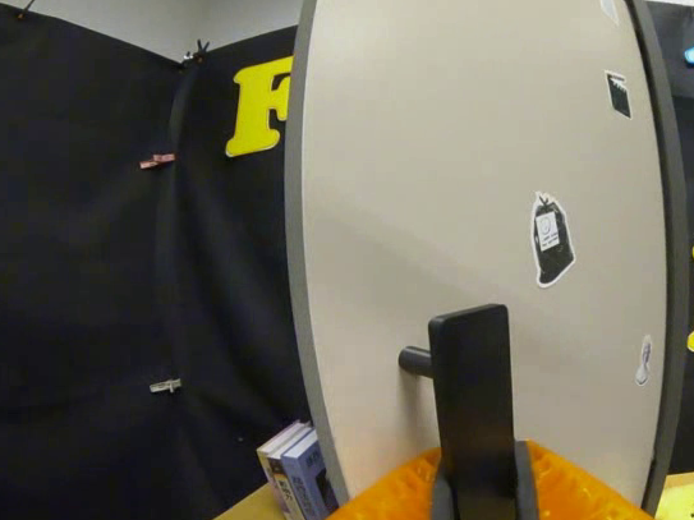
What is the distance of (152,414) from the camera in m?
0.964

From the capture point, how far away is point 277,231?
3.252 feet

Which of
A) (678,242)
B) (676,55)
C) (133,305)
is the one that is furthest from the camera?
(133,305)

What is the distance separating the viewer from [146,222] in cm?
108.8

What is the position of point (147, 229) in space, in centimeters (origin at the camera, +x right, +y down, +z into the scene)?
(-57.6, -9.7, 108.8)

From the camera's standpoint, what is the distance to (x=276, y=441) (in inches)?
26.06

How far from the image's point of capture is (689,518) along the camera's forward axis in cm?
34.3

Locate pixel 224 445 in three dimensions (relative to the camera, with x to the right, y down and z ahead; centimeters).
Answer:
(-38.1, 56.2, 102.9)

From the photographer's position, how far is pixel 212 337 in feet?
3.449

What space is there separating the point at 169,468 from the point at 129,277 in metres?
0.576

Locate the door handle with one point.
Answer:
[473, 432]

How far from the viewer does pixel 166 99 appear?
1166 millimetres

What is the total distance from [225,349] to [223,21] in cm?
124.1

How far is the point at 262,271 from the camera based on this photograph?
998mm

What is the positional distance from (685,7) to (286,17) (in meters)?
1.114

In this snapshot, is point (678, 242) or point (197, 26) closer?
point (678, 242)

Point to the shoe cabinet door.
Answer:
(465,176)

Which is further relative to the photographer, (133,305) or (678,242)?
(133,305)

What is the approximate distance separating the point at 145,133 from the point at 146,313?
0.578m
